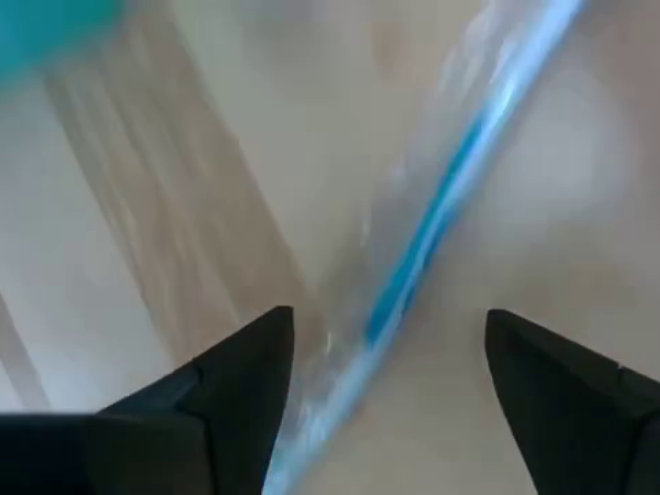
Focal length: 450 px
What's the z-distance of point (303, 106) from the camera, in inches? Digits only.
4.8
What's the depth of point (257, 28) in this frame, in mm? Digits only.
123
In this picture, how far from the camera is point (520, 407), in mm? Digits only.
86
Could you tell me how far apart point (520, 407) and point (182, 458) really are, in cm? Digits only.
6.5
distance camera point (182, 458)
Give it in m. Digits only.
0.050
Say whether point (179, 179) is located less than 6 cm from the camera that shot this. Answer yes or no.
No
